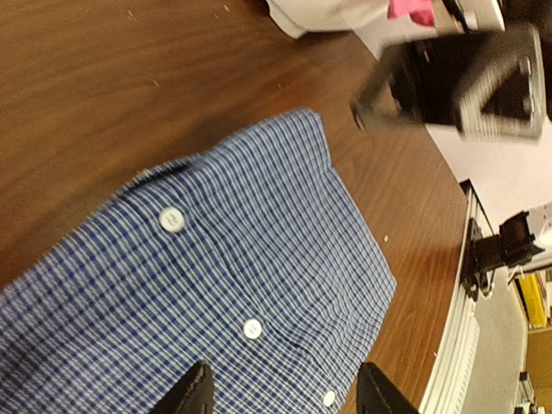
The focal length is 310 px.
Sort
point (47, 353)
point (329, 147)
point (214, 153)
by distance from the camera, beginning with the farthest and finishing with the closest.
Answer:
1. point (329, 147)
2. point (214, 153)
3. point (47, 353)

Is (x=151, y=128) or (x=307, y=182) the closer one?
(x=151, y=128)

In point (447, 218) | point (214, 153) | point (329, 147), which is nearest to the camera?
point (214, 153)

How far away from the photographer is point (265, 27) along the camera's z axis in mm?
373

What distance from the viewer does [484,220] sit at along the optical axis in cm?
66.0

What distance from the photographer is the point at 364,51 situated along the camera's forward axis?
547mm

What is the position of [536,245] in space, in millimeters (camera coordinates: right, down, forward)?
(436, 60, 384)

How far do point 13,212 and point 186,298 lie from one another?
12.8 cm

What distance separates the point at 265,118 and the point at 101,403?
0.28 m

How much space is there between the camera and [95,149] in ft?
0.64

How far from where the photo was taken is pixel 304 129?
25.6 centimetres

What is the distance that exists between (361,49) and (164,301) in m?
0.58

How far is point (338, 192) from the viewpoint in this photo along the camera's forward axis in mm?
288

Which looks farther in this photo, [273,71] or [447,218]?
[447,218]

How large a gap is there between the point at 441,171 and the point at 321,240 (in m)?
0.44

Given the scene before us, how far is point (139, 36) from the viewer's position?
0.814 feet

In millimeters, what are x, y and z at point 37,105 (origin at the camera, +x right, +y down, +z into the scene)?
(-178, -78, 174)

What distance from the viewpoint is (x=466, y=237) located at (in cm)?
53.6

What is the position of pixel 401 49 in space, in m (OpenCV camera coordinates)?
(0.084, -0.106, 0.176)

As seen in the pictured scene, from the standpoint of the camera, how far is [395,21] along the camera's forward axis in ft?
1.82

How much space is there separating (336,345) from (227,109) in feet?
0.76

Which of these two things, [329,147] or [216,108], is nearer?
[216,108]

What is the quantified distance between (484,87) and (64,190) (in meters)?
0.25
